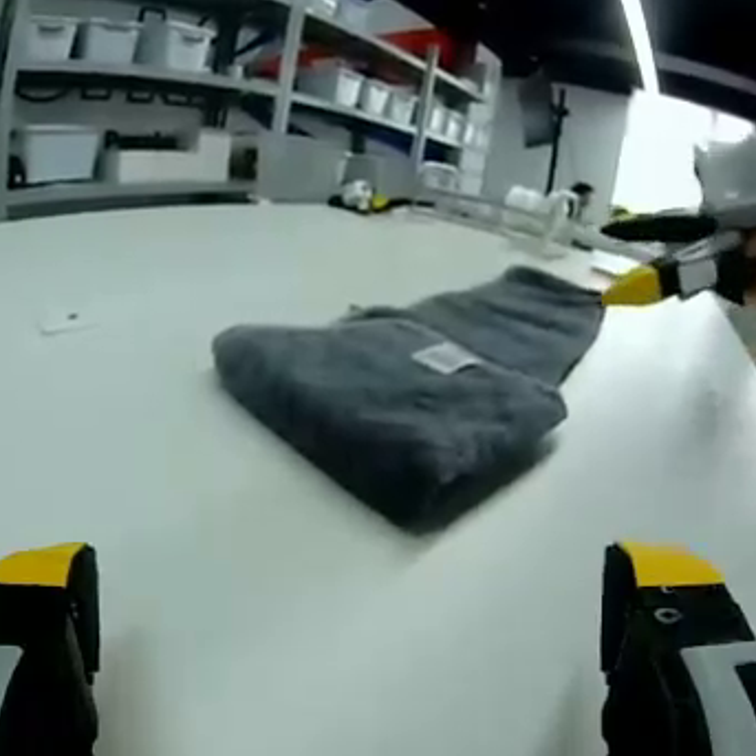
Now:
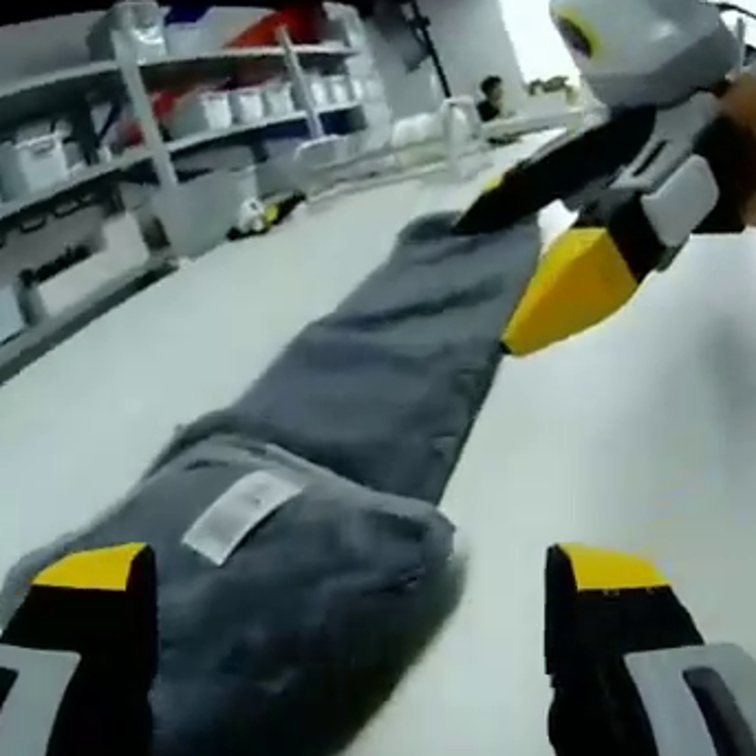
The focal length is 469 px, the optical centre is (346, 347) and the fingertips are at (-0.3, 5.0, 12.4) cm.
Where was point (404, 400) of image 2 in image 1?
[525, 355]
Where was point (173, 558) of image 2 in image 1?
[409, 362]
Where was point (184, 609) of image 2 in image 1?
[429, 385]
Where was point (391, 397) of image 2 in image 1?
[516, 351]
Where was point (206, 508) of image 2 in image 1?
[423, 347]
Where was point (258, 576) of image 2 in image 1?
[474, 387]
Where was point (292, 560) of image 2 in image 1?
[493, 387]
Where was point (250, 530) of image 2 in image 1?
[462, 366]
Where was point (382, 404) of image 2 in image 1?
[511, 351]
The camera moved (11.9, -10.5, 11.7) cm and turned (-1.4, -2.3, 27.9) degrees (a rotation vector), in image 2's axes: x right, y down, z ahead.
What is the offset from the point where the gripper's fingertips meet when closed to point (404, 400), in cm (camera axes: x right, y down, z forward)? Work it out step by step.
Same point in image 1: (525, 355)
Lens distortion: small
Without the rotation = (525, 355) rotated by (1.4, 2.3, -27.9) degrees = (526, 253)
Shift in y = 253 − 400 = -147 px
Pixels from centre = 253 − 347 = -94 px
Depth = (focal length × move down − pixels from centre × move ahead) ÷ shift = (469 × (-10.5) − (-94) × 11.7) ÷ (-147) = (-4924.5 − (-1099.8)) ÷ (-147) = -3824.7 ÷ (-147) = 26.0 cm
Right of the camera = (x − centre x) × depth ÷ focal length = (404 − 346) × 26.0 ÷ 469 = 3.2 cm
Down from the camera = (y − centre y) × depth ÷ focal length = (400 − 347) × 26.0 ÷ 469 = 2.9 cm
From the fingertips = (right, down, depth) − fingertips = (3.2, 2.9, 26.0) − (-0.3, 5.0, 12.4) = (3.5, -2.1, 13.6) cm
Between the fingers? no
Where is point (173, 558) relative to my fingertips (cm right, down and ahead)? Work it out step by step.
Same point in image 1: (409, 362)
Lens distortion: too large to triangulate
Estimated depth ≈ 16.8 cm
Right of the camera ≈ -7.1 cm
Down from the camera ≈ 8.6 cm
From the fingertips = (right, down, depth) − fingertips = (-7.1, 8.6, 16.8) − (-0.3, 5.0, 12.4) = (-6.8, 3.6, 4.4) cm
Between the fingers? no
